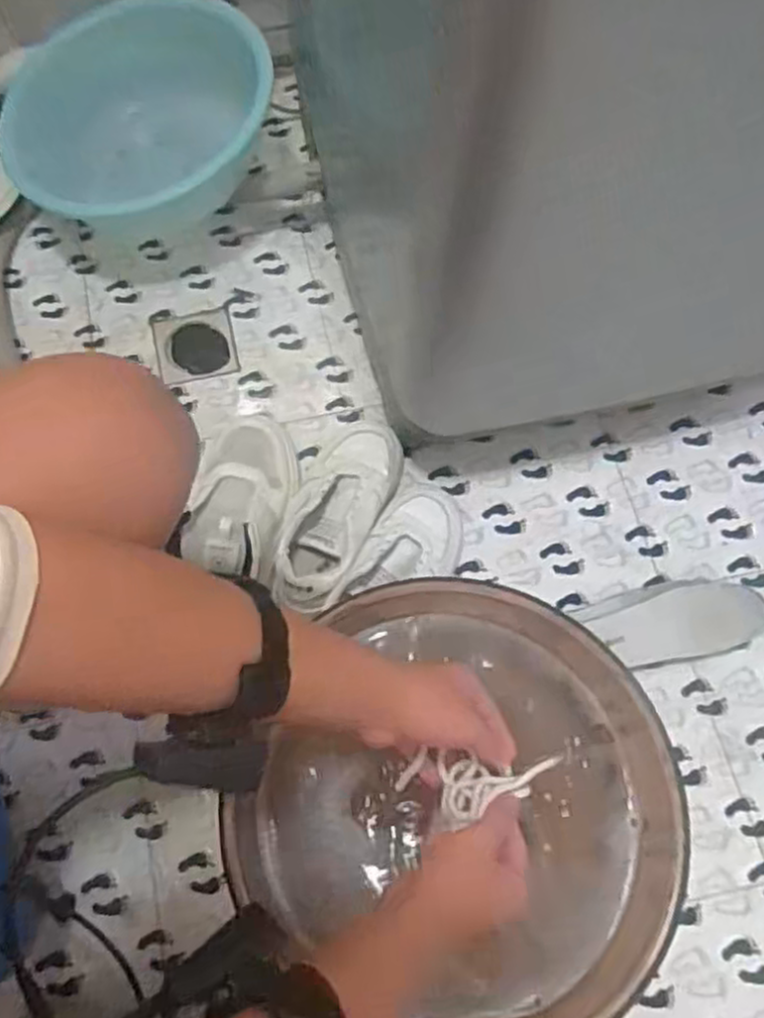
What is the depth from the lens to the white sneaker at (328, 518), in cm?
83.2
